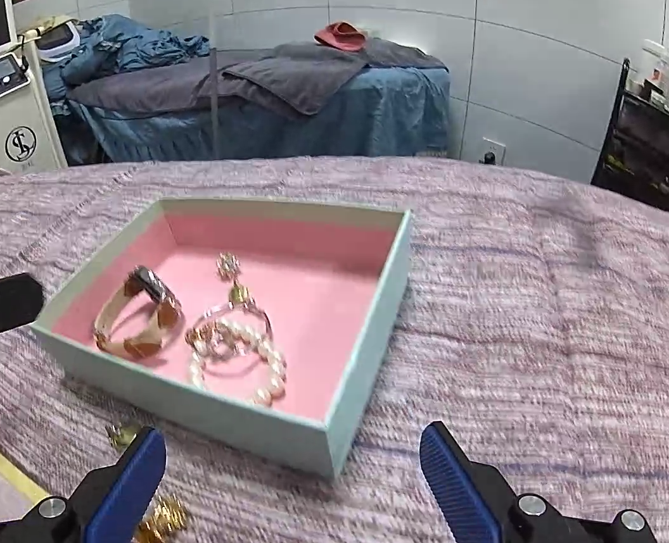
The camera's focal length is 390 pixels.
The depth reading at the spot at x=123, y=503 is 6.9 centimeters.
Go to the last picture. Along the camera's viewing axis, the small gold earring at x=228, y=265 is 26.6 centimeters out.
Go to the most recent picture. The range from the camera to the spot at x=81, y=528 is 5.4 centimeters.
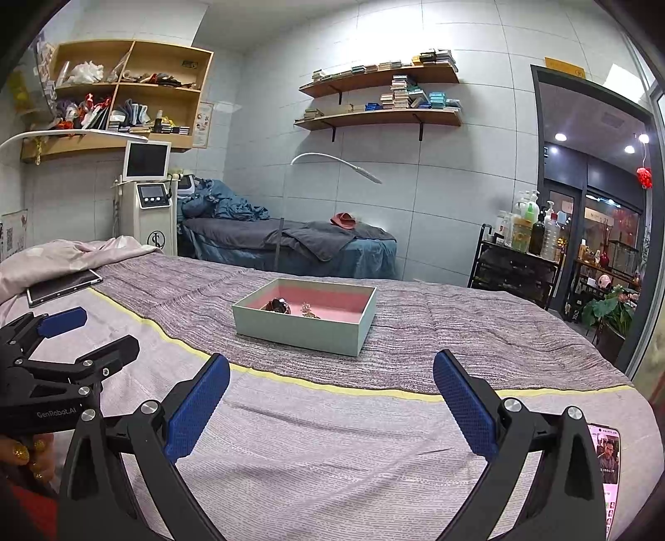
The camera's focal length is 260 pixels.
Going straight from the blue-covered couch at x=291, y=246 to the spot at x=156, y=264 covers 57.5 centimeters.
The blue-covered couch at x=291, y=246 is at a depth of 107.1 centimeters.
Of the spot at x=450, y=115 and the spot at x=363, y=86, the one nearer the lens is the spot at x=450, y=115.
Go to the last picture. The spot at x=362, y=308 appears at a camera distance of 45.5 centimeters.
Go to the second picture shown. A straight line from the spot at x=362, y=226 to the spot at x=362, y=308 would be 90.6 centimeters long.
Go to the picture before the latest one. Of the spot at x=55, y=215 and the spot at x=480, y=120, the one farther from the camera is the spot at x=480, y=120.
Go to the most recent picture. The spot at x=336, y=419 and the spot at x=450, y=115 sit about 145.3 centimeters from each other.
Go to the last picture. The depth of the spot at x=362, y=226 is 129.3 centimeters.
